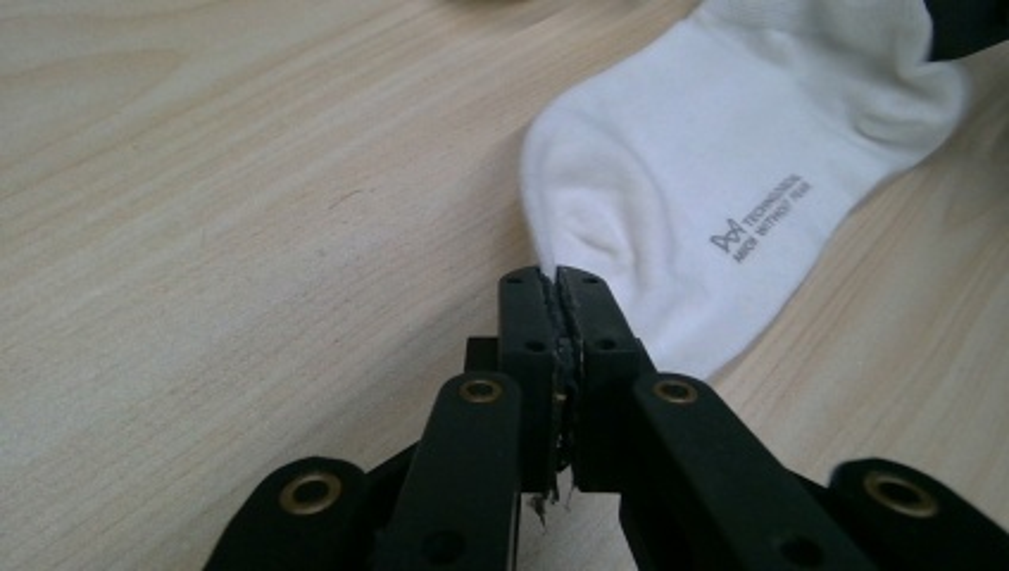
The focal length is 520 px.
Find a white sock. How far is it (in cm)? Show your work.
Pixel: (705, 158)
Edge pixels: (643, 52), (831, 230)
Size in pixels = sqrt((831 - 643)^2 + (230 - 52)^2) = 259 px
Physical size ≈ 7.9 cm
Depth = focal length * physical size / size in pixels = 520 * 7.9 / 259 = 15.9 cm
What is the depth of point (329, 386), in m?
0.106
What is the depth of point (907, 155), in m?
0.172
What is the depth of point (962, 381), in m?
0.143
